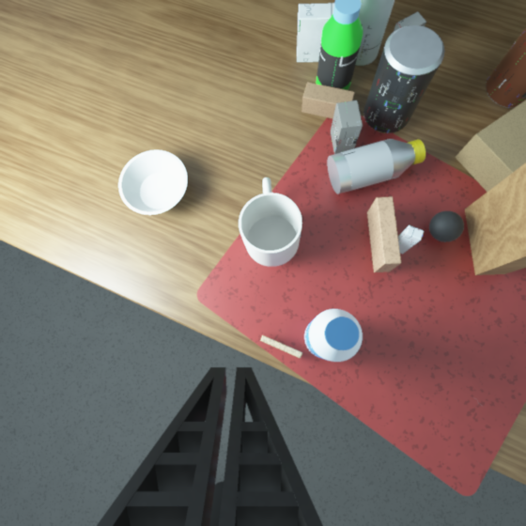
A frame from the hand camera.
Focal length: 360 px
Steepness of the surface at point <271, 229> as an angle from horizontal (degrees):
0
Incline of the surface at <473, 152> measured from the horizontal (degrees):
90
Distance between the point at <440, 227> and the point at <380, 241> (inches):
3.2
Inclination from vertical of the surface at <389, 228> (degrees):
90
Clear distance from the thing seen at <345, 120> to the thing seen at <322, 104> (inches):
0.5
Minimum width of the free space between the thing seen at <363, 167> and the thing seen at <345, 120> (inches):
0.5
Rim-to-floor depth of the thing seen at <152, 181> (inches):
1.1
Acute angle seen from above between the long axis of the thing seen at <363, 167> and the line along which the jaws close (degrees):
15
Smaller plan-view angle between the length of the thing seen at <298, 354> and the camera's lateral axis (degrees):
23
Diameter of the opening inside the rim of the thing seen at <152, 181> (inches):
3.4
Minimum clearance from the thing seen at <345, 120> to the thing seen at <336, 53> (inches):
2.3
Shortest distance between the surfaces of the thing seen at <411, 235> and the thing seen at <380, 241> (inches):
0.2
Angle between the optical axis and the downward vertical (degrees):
13
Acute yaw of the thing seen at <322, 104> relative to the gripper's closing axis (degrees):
16
